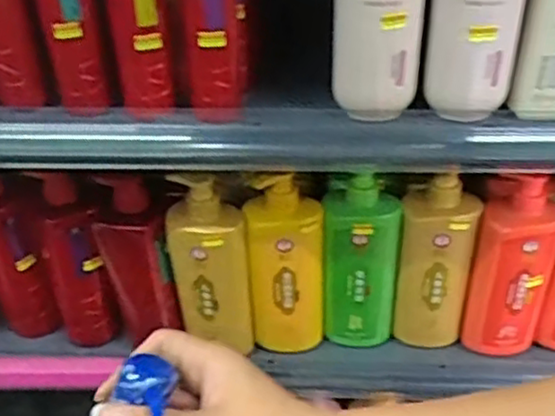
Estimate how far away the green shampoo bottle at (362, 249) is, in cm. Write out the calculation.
Endpoints: (361, 173), (361, 347)
True span ≈ 20.4 cm
Span in pixels = 347 - 173 = 174 px
Focal length ≈ 700 px
Depth = focal length · true span / span in pixels = 700 · 20.4 / 174 = 82.1 cm
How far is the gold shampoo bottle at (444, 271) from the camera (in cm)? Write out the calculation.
Endpoints: (445, 173), (432, 348)
True span ≈ 20.6 cm
Span in pixels = √((445 - 432)² + (348 - 173)²) = 175 px
Depth = focal length · true span / span in pixels = 700 · 20.6 / 175 = 82.4 cm
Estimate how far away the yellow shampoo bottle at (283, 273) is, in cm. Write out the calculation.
Endpoints: (283, 174), (283, 352)
True span ≈ 20.4 cm
Span in pixels = 352 - 174 = 178 px
Depth = focal length · true span / span in pixels = 700 · 20.4 / 178 = 80.2 cm
